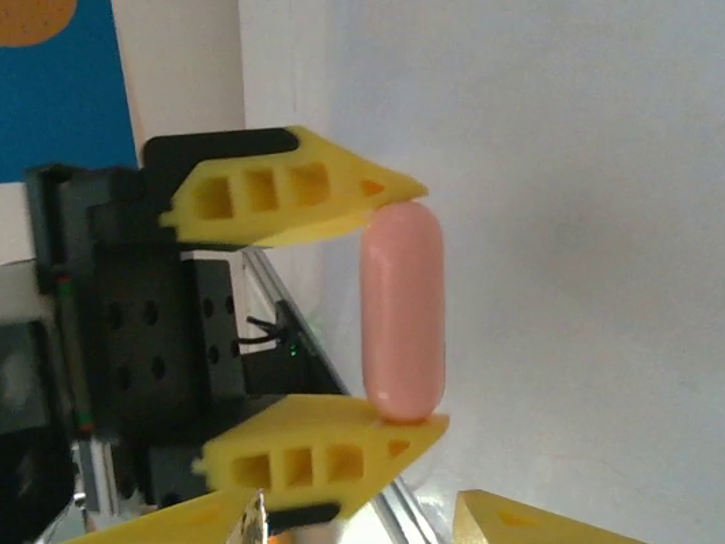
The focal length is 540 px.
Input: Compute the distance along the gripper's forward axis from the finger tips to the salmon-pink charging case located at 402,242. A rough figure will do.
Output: ~5 centimetres
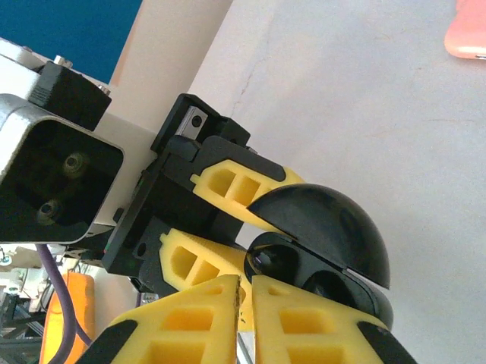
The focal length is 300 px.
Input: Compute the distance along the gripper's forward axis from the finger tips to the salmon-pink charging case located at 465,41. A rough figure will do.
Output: ~13 centimetres
